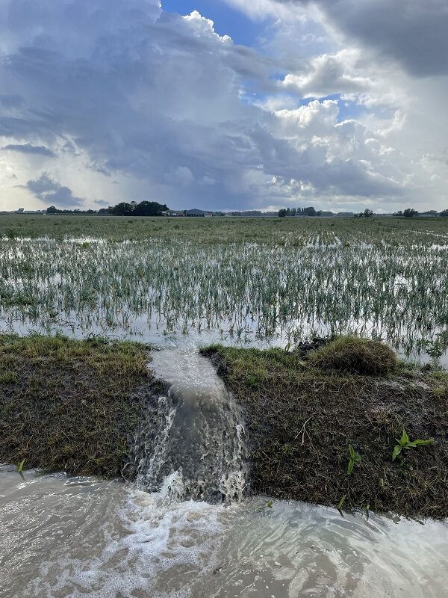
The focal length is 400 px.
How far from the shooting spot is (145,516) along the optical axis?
13.0ft

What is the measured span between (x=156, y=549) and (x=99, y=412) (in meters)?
1.99

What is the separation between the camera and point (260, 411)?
5.04 meters

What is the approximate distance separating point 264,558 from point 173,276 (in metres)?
8.87

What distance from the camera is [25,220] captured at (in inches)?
1965

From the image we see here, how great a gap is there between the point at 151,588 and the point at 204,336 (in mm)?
4534

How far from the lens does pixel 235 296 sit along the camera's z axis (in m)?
9.40

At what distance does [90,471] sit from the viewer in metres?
4.56

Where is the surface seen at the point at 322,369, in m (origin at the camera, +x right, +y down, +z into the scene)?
(1.41, 1.00, 5.71)

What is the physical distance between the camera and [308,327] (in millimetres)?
7832

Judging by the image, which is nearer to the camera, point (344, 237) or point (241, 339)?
point (241, 339)

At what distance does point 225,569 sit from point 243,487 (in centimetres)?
105

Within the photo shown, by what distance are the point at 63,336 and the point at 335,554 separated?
208 inches

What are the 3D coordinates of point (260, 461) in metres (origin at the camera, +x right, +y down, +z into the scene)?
(0.41, 1.86, 4.58)

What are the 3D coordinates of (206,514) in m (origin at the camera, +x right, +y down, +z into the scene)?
(-0.18, 2.17, 4.03)

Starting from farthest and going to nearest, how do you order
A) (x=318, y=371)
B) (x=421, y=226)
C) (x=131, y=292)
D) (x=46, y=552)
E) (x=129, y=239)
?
(x=421, y=226)
(x=129, y=239)
(x=131, y=292)
(x=318, y=371)
(x=46, y=552)

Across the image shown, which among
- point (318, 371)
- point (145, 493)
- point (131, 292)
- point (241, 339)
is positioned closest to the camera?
point (145, 493)

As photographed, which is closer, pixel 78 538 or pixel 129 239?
pixel 78 538

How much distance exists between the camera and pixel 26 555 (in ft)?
11.3

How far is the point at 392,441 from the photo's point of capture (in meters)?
4.61

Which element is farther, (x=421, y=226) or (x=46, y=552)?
(x=421, y=226)

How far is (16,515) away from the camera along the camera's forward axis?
389cm

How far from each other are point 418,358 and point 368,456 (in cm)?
262
